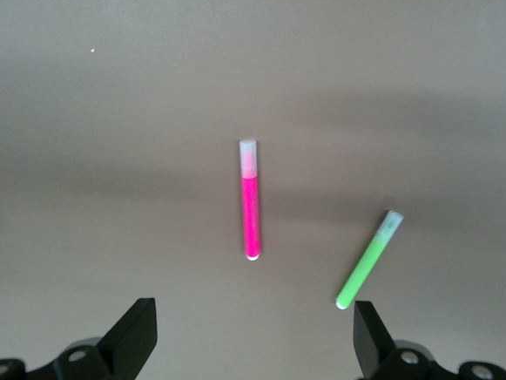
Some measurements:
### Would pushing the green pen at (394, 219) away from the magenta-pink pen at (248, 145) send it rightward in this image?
Yes

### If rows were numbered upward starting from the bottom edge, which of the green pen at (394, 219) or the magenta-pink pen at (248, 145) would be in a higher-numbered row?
The magenta-pink pen

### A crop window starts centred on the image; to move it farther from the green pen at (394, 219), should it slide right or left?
Left

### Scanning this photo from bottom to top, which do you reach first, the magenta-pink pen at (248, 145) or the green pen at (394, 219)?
The green pen

